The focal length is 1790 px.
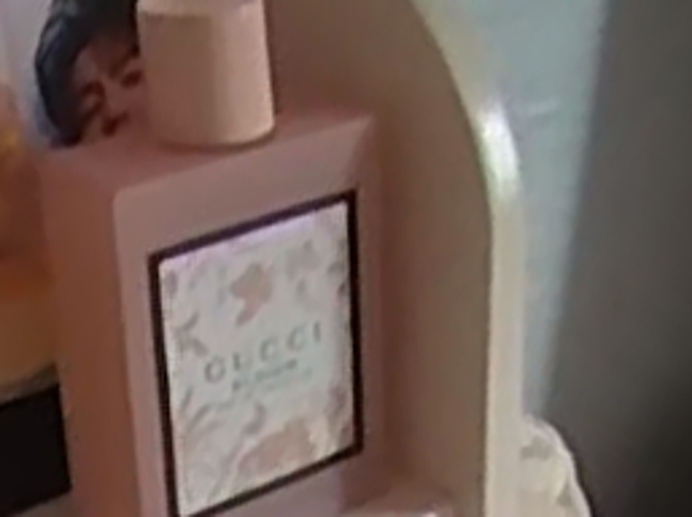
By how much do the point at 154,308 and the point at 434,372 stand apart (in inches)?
3.13

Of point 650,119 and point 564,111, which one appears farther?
point 650,119

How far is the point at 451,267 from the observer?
1.359ft

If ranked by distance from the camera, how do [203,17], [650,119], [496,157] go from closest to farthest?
[203,17]
[496,157]
[650,119]

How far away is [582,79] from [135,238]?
35.6 centimetres

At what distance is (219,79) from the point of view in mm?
377

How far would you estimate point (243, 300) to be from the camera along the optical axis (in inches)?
15.49

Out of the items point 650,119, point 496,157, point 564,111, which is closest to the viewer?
point 496,157

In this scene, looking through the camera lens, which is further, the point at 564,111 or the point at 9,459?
the point at 564,111

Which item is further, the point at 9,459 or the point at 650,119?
the point at 650,119

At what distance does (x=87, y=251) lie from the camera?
1.226 ft

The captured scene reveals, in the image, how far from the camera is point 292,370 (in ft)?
1.34

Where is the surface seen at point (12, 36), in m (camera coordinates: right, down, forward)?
(-0.074, -0.049, 0.402)

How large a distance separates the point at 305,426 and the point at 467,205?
63 mm

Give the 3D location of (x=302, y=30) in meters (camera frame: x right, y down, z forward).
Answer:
(-0.010, -0.052, 0.417)

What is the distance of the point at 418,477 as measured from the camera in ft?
1.42

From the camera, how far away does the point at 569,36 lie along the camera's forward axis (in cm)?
67.1

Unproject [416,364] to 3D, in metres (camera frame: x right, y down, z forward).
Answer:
(0.017, 0.025, 0.424)

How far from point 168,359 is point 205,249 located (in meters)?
0.03

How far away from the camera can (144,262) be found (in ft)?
1.21

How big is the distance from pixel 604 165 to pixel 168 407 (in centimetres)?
51.4

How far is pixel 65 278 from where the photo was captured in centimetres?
38.5

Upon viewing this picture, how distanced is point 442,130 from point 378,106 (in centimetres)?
1.6
